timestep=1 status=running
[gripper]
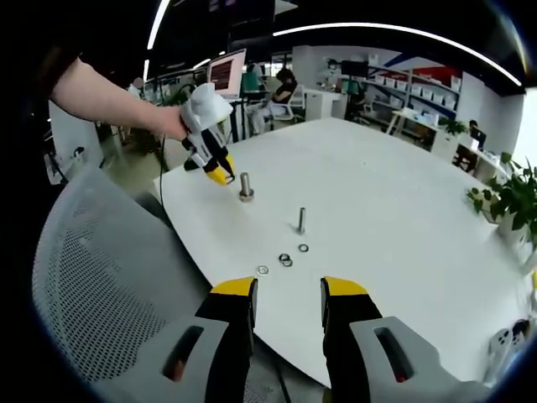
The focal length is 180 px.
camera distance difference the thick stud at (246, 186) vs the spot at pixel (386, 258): 117 millimetres
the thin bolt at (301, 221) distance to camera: 324 millimetres
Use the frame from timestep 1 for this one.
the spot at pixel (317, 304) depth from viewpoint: 229 millimetres
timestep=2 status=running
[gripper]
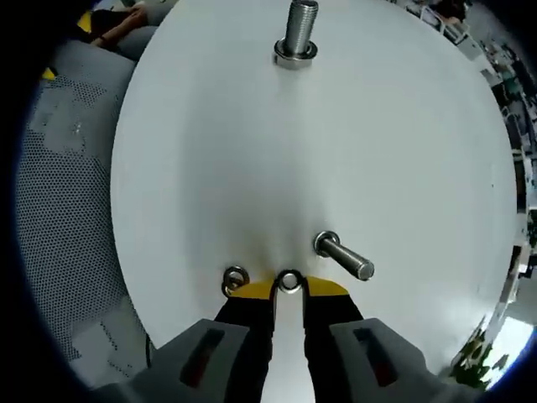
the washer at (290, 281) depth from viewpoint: 124 millimetres
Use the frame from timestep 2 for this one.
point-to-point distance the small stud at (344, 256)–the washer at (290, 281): 55 millimetres
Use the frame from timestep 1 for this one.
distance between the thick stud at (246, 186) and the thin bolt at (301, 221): 157 millimetres
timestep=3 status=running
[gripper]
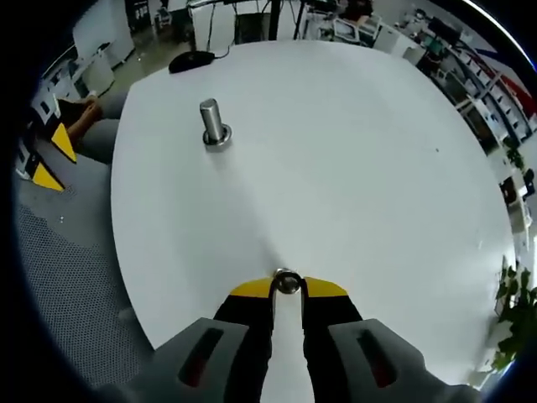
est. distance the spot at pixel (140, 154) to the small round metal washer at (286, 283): 262 millimetres
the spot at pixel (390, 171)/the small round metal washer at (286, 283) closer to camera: the small round metal washer at (286, 283)
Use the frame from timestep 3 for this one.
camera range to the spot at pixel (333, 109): 256 millimetres
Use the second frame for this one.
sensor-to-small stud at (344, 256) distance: 88 millimetres
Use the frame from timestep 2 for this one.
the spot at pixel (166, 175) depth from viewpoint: 117 millimetres
